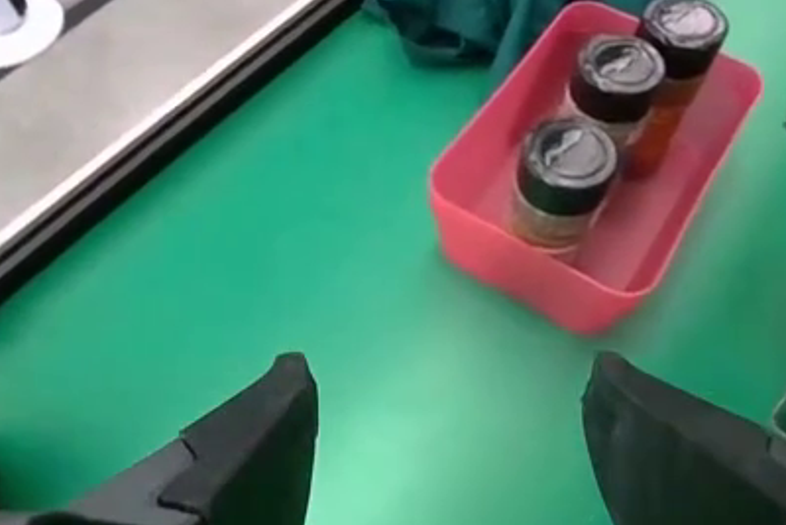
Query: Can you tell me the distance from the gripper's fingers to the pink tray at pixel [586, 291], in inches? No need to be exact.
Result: The fingertips are 9 inches from the pink tray at pixel [586, 291].
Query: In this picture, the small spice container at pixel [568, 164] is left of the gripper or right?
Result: Right, no doubt.
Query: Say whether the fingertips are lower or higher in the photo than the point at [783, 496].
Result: In the photo, the fingertips appear higher than the point at [783, 496].
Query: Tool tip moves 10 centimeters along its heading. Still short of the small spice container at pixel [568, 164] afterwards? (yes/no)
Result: yes
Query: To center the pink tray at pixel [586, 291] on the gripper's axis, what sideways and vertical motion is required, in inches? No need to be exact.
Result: The in-plane displacement from the gripper axis to the pink tray at pixel [586, 291] amounts to 3 inches right and 2 inches down.
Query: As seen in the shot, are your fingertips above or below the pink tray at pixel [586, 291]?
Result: The fingertips appear below the pink tray at pixel [586, 291] in the shot.
